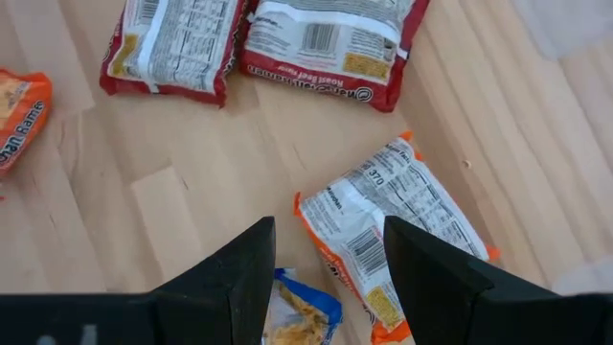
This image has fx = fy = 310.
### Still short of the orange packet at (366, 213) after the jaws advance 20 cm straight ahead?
No

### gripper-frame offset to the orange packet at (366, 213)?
3.4 cm right, then 5.1 cm down, then 10.8 cm forward

